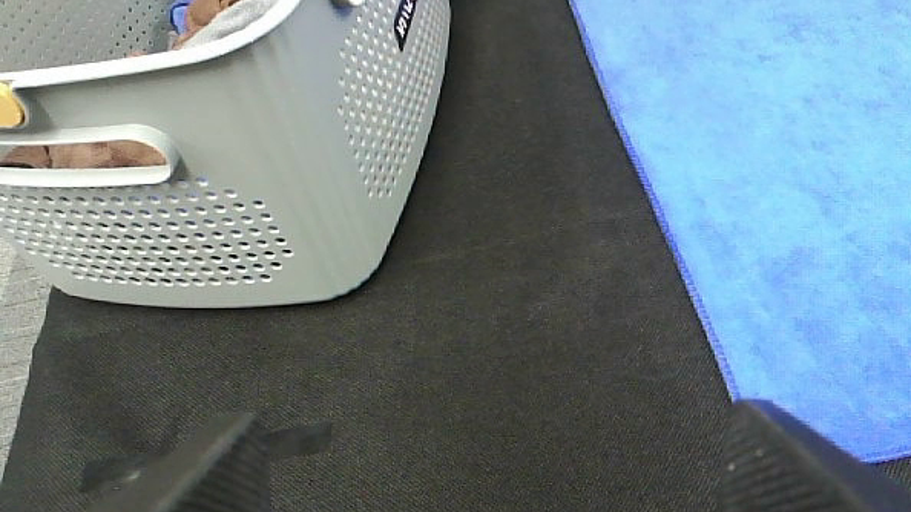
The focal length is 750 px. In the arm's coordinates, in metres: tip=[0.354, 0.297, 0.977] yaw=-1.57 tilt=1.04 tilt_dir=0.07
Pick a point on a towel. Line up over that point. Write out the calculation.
Towel: pixel (798, 140)
Where the gripper would land: below the picture
Error right in the picture ~ 0.176 m
Error up in the picture ~ 0.314 m
Picture right, in the arm's axes = (cos(yaw), sin(yaw)) = (cos(-1.57), sin(-1.57)) = (0.001, -1.000)
Picture up, in the arm's axes = (-sin(yaw), cos(yaw)) = (1.000, 0.001)
Move = error right * picture right + error up * picture up = 0.176 * (0.001, -1.000) + 0.314 * (1.000, 0.001) = (0.314, -0.176) m
Goal = tip + move = (0.354, 0.297) + (0.314, -0.176) = (0.668, 0.121) m
Length of the move = sqrt(0.314**2 + (-0.176)**2) = 0.360 m
Lined up before the move (within 0.02 m)? 0.360 >= 0.02, so no
